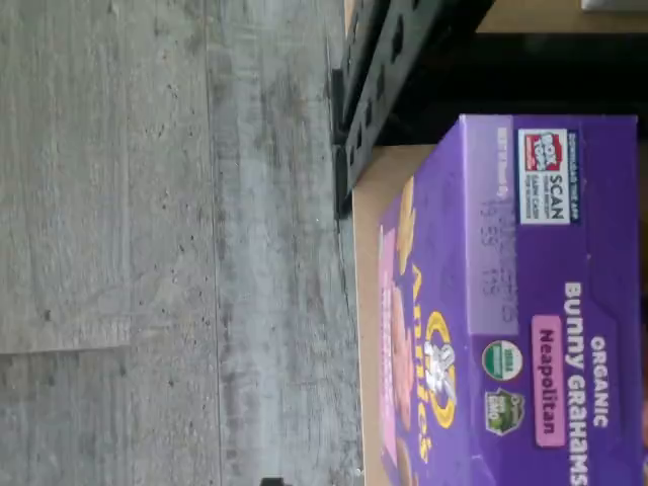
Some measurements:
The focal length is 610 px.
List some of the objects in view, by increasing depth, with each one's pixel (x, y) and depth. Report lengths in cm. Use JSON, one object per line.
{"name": "purple cracker box", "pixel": [509, 288], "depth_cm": 15.4}
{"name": "black metal shelf", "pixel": [405, 78], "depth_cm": 19.0}

